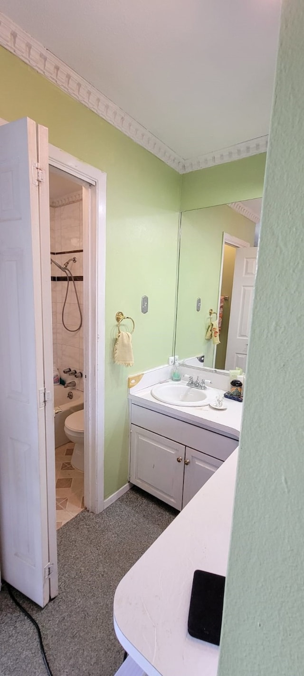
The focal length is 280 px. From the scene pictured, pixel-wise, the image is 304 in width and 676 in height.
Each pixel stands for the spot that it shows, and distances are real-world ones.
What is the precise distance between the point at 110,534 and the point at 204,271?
1.94 m

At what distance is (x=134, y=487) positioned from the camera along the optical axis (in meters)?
2.17

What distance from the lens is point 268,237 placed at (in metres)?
0.29

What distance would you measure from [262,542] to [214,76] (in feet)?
5.75

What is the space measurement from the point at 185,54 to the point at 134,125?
1.81 ft

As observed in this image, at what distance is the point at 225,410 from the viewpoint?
176cm

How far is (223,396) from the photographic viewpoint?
6.53ft

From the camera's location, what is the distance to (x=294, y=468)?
0.30m

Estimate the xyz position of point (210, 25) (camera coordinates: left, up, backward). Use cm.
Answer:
(-22, 118, -107)

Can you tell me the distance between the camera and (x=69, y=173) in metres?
1.43

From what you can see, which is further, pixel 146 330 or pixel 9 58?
pixel 146 330

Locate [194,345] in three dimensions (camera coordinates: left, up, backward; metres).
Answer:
(-0.35, -0.06, -2.34)

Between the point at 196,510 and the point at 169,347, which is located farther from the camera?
the point at 169,347

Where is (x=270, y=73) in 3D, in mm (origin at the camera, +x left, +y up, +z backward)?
(-532, 1192, -1271)

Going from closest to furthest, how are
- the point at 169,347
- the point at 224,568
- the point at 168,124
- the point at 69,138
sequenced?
the point at 224,568
the point at 69,138
the point at 168,124
the point at 169,347

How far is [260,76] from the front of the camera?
1289 millimetres

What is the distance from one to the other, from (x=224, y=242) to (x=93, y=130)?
3.66ft

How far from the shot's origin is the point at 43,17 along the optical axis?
1059 mm

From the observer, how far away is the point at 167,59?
4.00 ft

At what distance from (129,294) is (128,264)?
0.19 meters

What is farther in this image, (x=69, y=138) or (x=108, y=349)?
(x=108, y=349)

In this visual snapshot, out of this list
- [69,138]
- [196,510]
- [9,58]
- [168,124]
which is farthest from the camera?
[168,124]

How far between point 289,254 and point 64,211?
308cm
